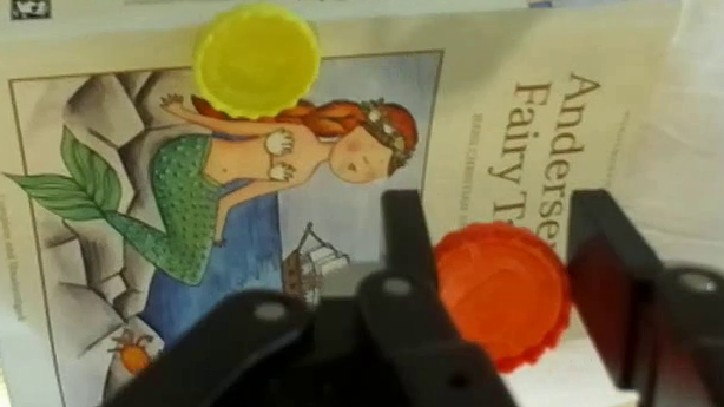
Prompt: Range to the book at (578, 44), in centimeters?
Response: 24.7 centimeters

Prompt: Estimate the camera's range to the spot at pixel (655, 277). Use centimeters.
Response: 13.2 centimeters

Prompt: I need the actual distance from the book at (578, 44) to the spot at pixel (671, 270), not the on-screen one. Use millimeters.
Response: 128 millimeters

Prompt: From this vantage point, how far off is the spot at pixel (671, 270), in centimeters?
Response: 13.3 centimeters

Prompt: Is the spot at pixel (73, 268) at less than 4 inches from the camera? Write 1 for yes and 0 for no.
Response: 0

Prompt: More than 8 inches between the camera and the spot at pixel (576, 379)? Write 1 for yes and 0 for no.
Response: 1

